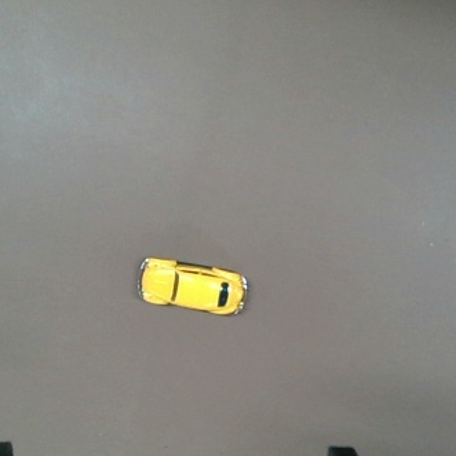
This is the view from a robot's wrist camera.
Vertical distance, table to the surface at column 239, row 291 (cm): 2.0
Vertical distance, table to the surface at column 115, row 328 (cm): 0.0
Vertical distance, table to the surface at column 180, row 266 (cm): 1.7
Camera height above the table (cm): 56.3
